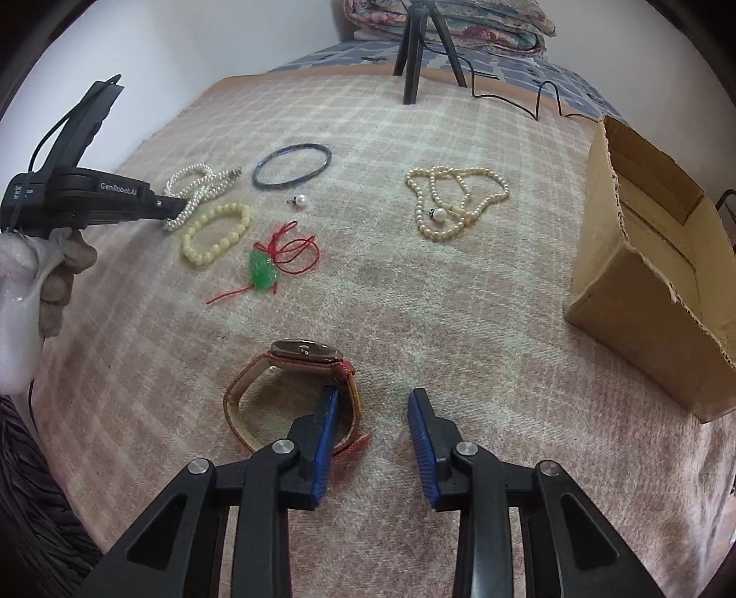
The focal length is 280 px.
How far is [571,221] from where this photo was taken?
0.164 metres

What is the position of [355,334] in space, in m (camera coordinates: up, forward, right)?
(-0.007, 0.138, -0.007)

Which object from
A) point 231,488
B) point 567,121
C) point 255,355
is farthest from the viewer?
point 567,121

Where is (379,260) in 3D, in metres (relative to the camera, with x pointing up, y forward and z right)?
(0.033, 0.156, 0.005)

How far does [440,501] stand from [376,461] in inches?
2.17

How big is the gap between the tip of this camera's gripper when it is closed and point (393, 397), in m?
0.011

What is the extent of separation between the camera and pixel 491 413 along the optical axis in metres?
0.116

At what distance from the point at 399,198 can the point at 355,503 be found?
0.589 ft

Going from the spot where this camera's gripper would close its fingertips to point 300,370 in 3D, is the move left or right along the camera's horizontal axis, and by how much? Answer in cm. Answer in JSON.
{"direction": "left", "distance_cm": 3.2}

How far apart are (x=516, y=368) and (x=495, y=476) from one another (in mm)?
76

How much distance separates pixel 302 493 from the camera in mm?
63

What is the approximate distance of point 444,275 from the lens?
0.149 m

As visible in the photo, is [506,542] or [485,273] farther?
[485,273]

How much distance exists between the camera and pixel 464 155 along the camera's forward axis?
20.2cm

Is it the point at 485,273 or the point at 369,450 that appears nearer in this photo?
the point at 369,450

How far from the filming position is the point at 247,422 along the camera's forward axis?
0.122m

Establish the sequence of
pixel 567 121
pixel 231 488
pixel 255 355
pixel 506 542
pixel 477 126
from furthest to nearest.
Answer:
1. pixel 567 121
2. pixel 477 126
3. pixel 255 355
4. pixel 231 488
5. pixel 506 542

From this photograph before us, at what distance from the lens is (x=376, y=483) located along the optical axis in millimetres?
107

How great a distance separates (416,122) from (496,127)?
90 mm

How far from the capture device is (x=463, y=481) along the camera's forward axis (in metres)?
0.065

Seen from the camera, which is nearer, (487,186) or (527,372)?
(527,372)

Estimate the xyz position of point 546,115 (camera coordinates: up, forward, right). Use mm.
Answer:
(291, 264, 251)

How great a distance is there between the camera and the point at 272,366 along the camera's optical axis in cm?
13.3

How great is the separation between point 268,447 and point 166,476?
102mm

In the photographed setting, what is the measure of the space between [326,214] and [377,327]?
87 millimetres

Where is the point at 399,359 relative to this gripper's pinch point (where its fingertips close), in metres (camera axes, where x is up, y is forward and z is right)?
(0.018, 0.002, 0.013)

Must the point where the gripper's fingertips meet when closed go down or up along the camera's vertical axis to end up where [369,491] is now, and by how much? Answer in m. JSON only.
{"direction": "down", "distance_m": 0.037}
